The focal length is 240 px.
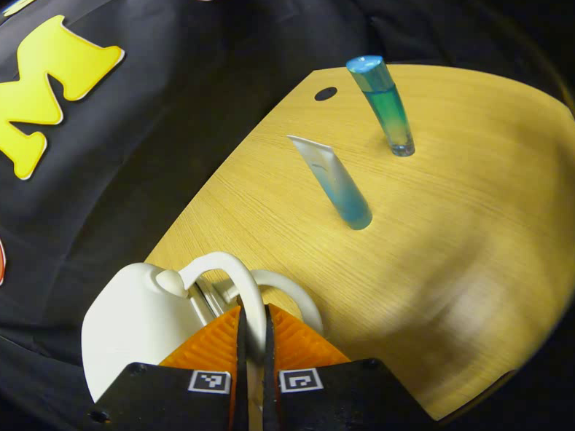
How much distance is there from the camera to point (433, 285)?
0.513 ft

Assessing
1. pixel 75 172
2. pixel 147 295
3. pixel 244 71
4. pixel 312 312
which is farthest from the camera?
pixel 244 71

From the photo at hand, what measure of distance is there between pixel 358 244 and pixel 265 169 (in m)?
0.220

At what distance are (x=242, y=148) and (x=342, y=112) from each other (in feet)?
0.738

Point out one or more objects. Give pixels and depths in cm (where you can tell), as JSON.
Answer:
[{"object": "white-to-blue tube", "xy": [335, 182]}, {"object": "blue cap", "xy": [371, 73], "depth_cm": 14.7}, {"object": "small white suitcase", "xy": [130, 319]}, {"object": "wooden table", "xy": [484, 236]}]

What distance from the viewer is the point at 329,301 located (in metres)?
0.198

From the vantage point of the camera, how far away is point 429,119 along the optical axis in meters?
0.245

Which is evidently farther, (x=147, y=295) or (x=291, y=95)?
(x=291, y=95)

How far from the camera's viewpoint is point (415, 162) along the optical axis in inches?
9.01

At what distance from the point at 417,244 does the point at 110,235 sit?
1.704 ft

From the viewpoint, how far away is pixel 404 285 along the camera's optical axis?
17.1 cm

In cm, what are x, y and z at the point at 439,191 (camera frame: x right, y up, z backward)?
(15.6, 2.6, -19.9)

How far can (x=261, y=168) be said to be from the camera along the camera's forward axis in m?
0.378

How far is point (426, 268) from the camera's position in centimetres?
16.8

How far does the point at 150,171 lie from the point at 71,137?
0.190 m

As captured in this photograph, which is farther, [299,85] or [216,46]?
[299,85]

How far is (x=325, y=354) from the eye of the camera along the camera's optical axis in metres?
0.085

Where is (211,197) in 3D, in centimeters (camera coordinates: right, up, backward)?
(-14.3, 3.8, -41.9)
